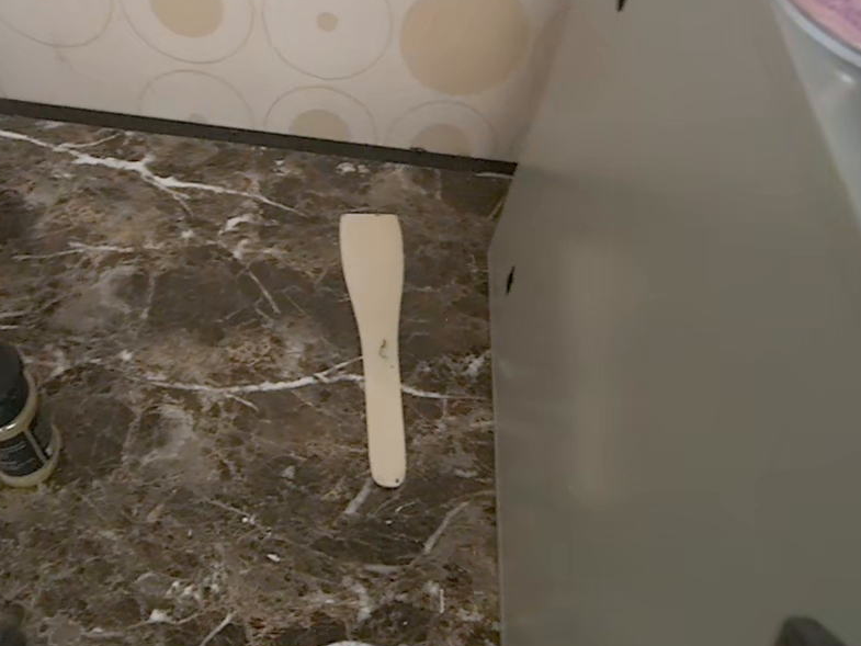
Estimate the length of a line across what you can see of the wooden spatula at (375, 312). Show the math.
Real size ≈ 20.7 cm
Edge pixels: (369, 213), (388, 486)
Size in pixels = √((388 − 369)² + (486 − 213)²) = 274 px
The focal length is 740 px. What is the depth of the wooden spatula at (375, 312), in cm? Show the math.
Depth = focal length × real size ÷ size in pixels = 740 × 20.7 ÷ 274 = 55.9 cm
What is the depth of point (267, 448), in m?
0.483
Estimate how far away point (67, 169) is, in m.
0.598
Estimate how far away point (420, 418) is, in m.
0.507
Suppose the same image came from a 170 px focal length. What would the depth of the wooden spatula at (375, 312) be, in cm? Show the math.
Depth = focal length × real size ÷ size in pixels = 170 × 20.7 ÷ 274 = 12.8 cm
